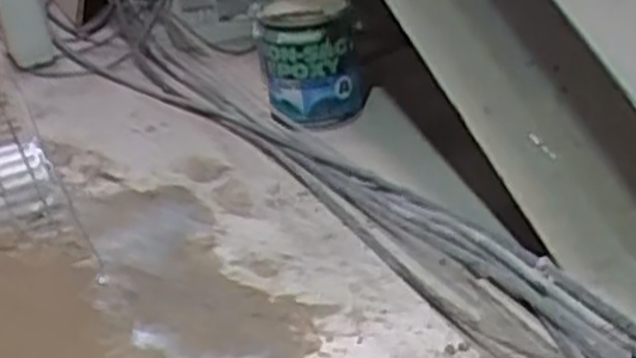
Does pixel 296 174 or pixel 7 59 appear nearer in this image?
pixel 296 174

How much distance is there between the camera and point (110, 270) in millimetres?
1169

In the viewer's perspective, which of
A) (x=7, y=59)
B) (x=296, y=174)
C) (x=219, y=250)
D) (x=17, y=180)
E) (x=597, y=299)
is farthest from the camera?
(x=7, y=59)

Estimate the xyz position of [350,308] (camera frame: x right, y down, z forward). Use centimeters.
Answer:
(3.8, 15.4, 101.1)

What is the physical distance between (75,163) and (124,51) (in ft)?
1.84

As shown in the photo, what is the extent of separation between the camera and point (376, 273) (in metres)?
1.06

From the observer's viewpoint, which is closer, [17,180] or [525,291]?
[525,291]

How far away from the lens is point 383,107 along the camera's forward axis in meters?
1.55

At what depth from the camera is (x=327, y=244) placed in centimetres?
112.3

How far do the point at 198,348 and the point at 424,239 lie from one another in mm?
320

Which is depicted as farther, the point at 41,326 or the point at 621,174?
the point at 41,326

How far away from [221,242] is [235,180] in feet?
0.64

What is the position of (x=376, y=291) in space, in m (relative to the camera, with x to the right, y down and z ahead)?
(0.072, 0.136, 1.031)

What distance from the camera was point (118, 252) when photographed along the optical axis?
119.8 cm

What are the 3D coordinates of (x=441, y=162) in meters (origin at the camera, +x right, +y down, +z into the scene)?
(0.185, -0.025, 1.275)

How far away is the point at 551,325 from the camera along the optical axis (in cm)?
82.8

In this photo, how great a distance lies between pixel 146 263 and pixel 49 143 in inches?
21.05

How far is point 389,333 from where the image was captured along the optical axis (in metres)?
0.96

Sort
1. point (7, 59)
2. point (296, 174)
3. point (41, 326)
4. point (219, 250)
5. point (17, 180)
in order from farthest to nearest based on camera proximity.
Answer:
1. point (7, 59)
2. point (17, 180)
3. point (296, 174)
4. point (219, 250)
5. point (41, 326)

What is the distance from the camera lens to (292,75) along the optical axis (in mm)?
1472

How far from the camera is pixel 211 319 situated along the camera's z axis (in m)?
1.04

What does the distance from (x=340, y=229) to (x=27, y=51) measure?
117.0 cm

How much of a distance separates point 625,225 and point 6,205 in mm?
969
